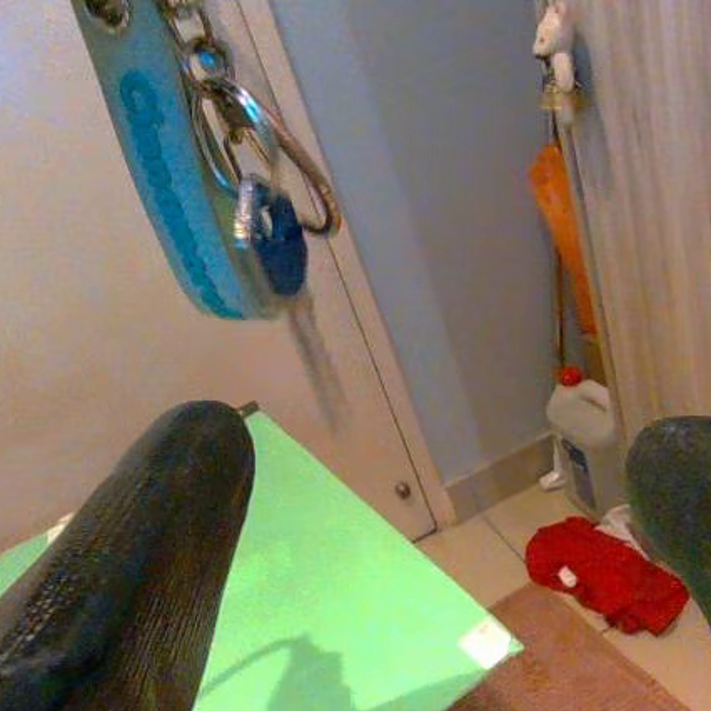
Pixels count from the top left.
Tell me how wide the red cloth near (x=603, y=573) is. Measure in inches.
4.8 in
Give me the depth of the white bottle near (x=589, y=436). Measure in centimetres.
105.2 cm
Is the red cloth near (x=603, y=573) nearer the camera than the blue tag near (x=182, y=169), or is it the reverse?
The blue tag
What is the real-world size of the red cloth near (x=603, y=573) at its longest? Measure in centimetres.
26.4 cm
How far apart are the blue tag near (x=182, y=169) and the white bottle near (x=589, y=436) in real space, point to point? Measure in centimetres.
100.3 cm
